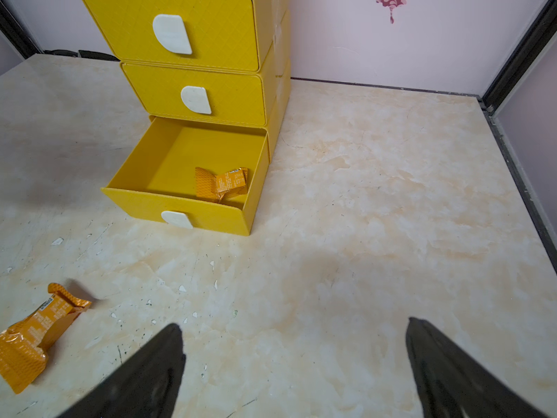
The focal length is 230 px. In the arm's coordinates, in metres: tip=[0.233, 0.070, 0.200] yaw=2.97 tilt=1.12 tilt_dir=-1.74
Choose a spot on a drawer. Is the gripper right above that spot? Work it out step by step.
Drawer: pixel (224, 31)
Going straight down, the gripper lands at: (299, 371)
Gap right in the picture ≈ -0.077 m
Gap up in the picture ≈ 0.260 m
Picture right, in the arm's axes = (cos(yaw), sin(yaw)) = (cos(2.97), sin(2.97)) = (-0.985, 0.171)
Picture up, in the arm's axes = (-sin(yaw), cos(yaw)) = (-0.171, -0.985)
Move = gap right × picture right + gap up × picture up = -0.077 × (-0.985, 0.171) + 0.260 × (-0.171, -0.985) = (0.031, -0.269) m
Goal = tip + move = (0.233, 0.070) + (0.031, -0.269) = (0.264, -0.199) m
Length of the move = √(0.031² + (-0.269)²) = 0.271 m
Lined up (within 0.02 m)? 0.271 ≥ 0.02, so no
